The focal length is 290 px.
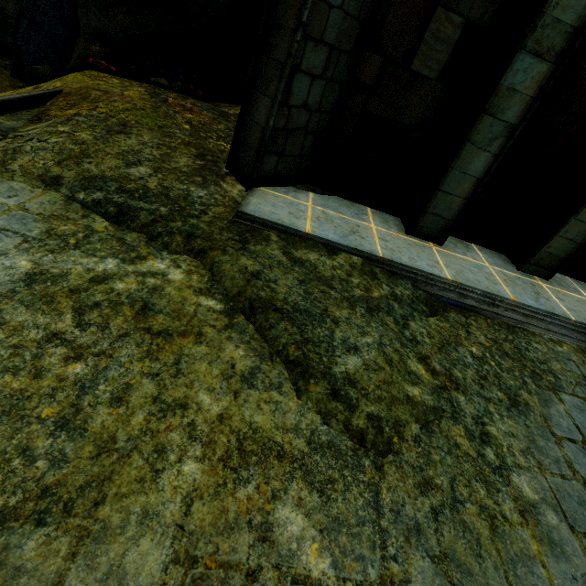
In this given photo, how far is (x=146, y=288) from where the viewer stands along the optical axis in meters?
2.85

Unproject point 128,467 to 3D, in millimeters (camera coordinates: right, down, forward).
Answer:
(-1007, 1069, 1795)

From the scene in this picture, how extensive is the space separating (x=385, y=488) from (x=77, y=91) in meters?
7.70

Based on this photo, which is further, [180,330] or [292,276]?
[292,276]

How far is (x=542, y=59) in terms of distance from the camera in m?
3.73

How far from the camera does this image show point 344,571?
5.75ft

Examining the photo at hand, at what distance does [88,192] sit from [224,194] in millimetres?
1686

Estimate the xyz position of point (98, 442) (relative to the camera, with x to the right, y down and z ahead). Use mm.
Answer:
(-1222, 941, 1841)

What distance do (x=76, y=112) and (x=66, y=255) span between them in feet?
11.0

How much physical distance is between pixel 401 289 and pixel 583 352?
318cm

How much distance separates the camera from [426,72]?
14.1 ft

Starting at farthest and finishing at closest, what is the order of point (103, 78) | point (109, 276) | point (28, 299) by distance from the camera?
point (103, 78) > point (109, 276) > point (28, 299)

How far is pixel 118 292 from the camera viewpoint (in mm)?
2723

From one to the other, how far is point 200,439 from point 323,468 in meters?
0.91

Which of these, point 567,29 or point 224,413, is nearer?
point 224,413

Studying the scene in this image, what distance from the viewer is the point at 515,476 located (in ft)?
8.46

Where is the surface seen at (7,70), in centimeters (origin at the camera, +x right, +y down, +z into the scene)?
(-877, -683, 901)

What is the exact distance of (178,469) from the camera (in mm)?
1878

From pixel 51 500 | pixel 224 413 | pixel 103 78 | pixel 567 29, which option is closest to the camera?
pixel 51 500

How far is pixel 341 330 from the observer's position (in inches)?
121

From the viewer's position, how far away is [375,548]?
1878 millimetres

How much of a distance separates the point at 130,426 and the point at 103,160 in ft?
12.2

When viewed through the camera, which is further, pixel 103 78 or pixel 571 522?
pixel 103 78
